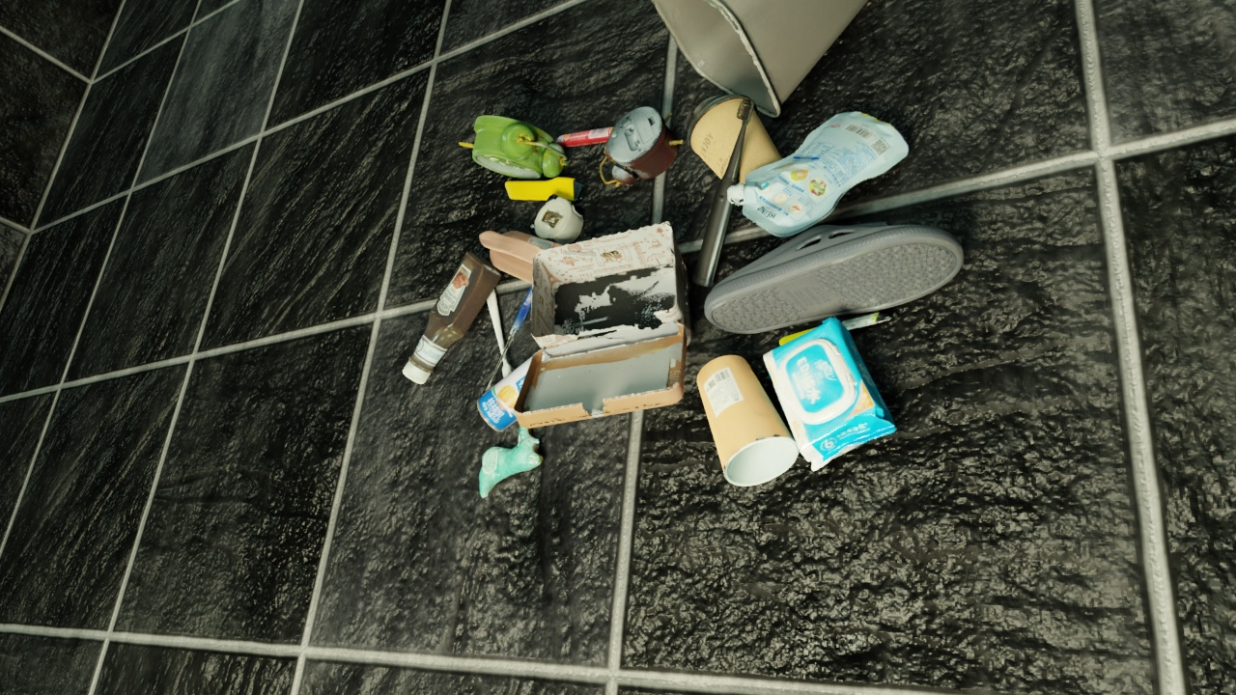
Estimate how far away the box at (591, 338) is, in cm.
98.8
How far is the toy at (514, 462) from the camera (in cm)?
109.8
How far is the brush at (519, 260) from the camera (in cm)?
119.1
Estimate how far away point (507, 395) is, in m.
1.081
